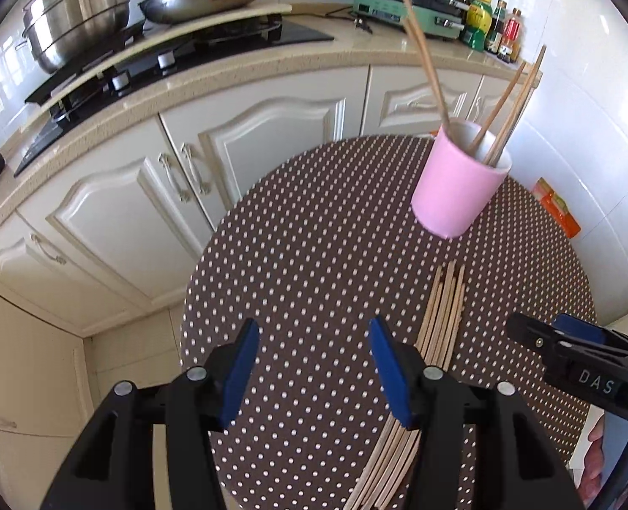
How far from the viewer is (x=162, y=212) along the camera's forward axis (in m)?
0.519

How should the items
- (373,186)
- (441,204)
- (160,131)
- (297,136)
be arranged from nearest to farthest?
(441,204)
(373,186)
(160,131)
(297,136)

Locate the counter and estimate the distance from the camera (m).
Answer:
(268, 75), 0.357 m

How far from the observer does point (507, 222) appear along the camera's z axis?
0.286 metres

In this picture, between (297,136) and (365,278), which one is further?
(297,136)

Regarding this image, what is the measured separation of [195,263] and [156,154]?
1.333ft

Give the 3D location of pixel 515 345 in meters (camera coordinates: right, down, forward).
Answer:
(0.221, 0.099, 0.208)

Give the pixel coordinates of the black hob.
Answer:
[209, 45]

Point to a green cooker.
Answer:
(417, 0)

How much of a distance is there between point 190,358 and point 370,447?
0.584 ft

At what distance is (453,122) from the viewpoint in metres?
0.213

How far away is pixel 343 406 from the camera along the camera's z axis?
190 millimetres

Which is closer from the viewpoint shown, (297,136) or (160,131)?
(160,131)

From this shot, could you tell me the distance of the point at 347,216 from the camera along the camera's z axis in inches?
11.05

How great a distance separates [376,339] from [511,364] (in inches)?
8.62

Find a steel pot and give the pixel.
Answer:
[78, 20]

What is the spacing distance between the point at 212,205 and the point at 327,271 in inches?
16.95

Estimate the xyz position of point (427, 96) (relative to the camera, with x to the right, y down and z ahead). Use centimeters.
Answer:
(28.7, -40.0, 52.1)

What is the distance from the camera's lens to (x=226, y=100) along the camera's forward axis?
0.371m

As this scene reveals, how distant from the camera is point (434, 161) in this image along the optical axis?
0.221 meters

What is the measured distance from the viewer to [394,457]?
0.164 metres
